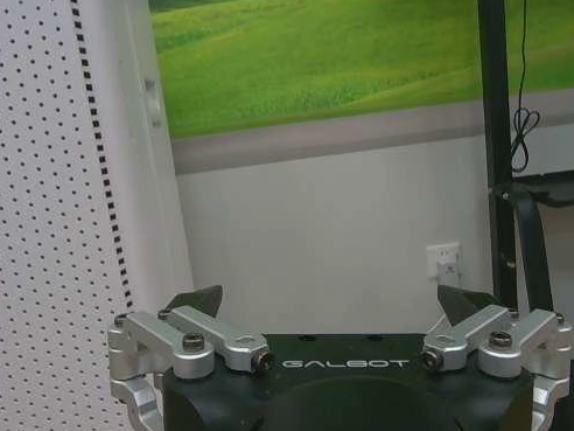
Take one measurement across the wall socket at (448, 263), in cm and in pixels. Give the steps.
True span ≈ 7.6 cm
Edge pixels: (428, 263), (460, 263)
Span in the image = 460 - 428 = 32 px
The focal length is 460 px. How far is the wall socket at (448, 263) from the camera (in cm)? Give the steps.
Depth = focal length · true span / span in the image = 460 · 7.6 / 32 = 109.2 cm
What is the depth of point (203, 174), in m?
1.075
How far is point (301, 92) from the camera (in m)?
1.063
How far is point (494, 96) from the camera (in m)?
0.971
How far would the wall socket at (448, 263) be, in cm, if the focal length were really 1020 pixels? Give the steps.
Depth = focal length · true span / span in the image = 1020 · 7.6 / 32 = 242.2 cm
